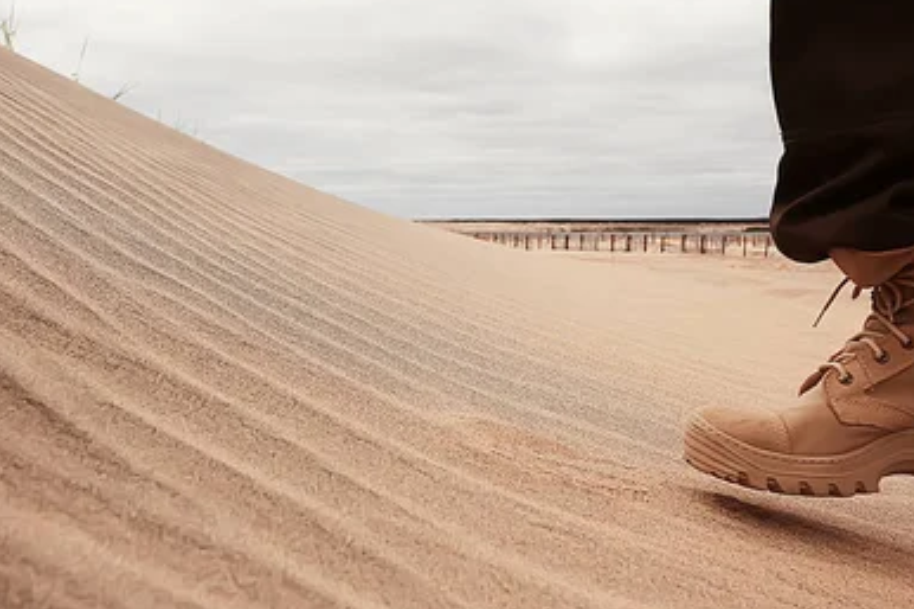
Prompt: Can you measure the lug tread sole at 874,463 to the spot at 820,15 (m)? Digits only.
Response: 0.384

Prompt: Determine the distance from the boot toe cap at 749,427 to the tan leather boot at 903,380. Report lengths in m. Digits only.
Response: 0.135

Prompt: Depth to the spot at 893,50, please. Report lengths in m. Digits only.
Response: 0.925

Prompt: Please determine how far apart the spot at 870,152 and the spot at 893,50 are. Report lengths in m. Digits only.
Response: 0.088

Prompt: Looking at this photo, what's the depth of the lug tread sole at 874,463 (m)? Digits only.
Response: 0.948

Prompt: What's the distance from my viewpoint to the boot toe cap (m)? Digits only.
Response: 0.975

